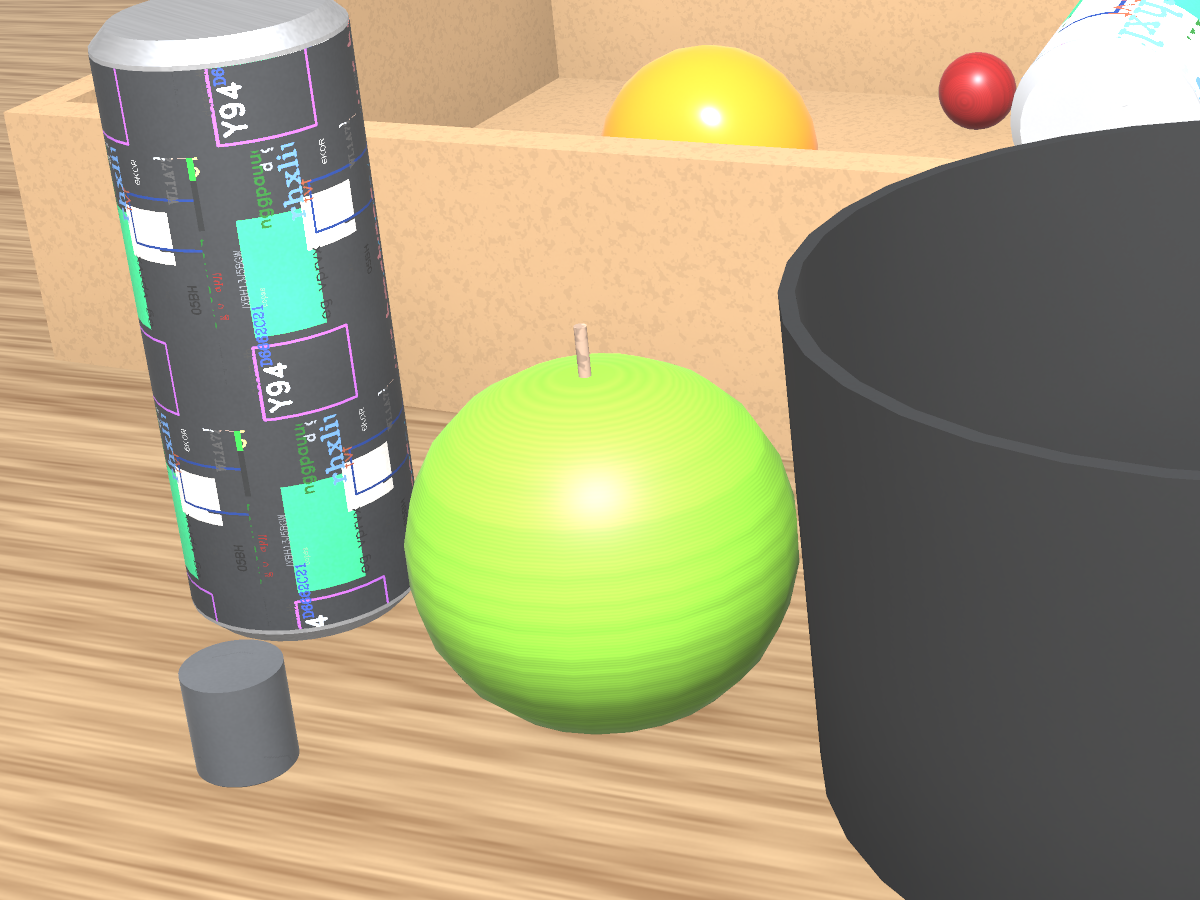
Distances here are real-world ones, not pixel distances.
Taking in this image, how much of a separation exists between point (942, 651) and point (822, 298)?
0.089 m

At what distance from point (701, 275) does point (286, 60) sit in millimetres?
140

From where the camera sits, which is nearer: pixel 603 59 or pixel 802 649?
pixel 802 649

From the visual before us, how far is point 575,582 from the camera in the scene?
0.408m

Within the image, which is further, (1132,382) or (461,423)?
(1132,382)

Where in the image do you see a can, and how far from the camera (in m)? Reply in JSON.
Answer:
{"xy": [261, 306], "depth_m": 0.458}

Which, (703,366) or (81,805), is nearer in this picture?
(81,805)

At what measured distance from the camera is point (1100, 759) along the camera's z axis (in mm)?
342

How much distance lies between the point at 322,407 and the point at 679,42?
417mm

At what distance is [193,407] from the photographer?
1.545ft

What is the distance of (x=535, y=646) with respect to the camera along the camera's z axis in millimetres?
414

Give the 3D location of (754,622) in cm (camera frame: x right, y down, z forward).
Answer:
(2.9, 3.2, 42.4)

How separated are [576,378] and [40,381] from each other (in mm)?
269

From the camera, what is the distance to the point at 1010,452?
0.329 meters

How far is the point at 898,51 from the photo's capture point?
81.2cm

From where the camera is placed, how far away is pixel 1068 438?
0.482m

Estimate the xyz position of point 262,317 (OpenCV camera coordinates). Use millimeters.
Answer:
(-68, -27, 459)

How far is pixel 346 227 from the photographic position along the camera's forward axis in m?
0.463
